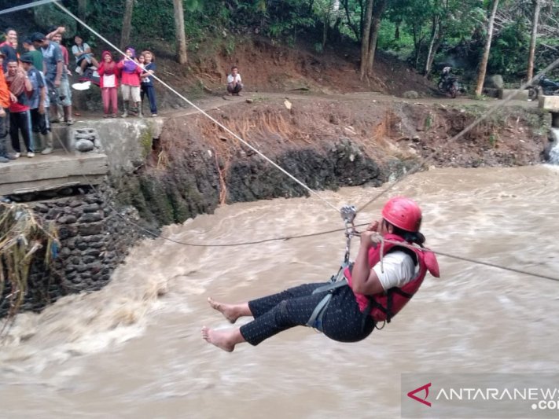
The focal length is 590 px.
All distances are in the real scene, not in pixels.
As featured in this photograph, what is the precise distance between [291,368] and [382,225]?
81.2 inches

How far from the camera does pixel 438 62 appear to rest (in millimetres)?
17213

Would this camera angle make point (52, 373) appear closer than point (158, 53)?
Yes

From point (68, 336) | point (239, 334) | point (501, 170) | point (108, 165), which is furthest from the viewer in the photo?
point (501, 170)

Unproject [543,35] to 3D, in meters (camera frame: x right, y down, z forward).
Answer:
(7.69, -5.06, 17.17)

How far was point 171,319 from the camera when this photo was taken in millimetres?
6703

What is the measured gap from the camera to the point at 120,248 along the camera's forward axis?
27.0ft

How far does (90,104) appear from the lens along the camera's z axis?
1054cm

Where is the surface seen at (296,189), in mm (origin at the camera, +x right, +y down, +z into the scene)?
(300, -357, 10762)

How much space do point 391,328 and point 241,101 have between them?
6.57 m

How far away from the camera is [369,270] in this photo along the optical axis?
354 centimetres

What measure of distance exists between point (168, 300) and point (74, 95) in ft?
16.5

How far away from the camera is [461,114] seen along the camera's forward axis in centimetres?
1274

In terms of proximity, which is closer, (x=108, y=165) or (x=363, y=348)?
(x=363, y=348)

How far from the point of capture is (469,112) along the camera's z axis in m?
12.7

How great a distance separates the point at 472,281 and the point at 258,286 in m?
2.53

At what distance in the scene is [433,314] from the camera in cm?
610

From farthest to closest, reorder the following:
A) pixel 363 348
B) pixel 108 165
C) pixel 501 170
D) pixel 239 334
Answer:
1. pixel 501 170
2. pixel 108 165
3. pixel 363 348
4. pixel 239 334

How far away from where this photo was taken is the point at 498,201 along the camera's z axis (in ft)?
33.9

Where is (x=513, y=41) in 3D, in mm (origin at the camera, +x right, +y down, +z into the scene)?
(6542, -4714, 16527)

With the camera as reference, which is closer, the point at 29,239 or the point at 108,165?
the point at 29,239

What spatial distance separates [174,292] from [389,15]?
10.3m

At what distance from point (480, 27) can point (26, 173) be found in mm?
13426
